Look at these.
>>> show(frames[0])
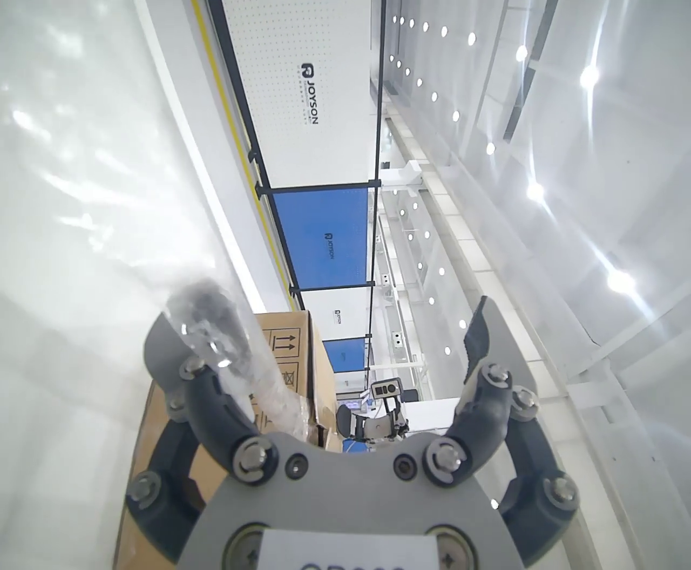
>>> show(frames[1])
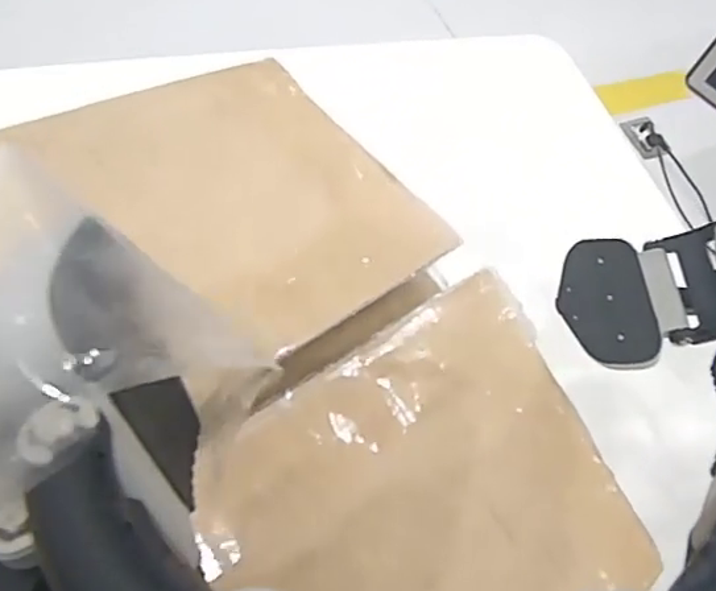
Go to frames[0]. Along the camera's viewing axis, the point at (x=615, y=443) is 3.68 m out.
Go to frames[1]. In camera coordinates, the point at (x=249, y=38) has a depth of 1.30 m.
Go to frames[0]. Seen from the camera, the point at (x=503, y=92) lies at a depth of 5.22 m.
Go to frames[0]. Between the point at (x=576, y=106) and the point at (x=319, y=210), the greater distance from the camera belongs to the point at (x=576, y=106).
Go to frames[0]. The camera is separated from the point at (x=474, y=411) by 0.07 m.
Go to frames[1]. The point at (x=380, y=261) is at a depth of 0.21 m.
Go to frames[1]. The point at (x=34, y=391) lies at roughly 0.08 m from the camera.
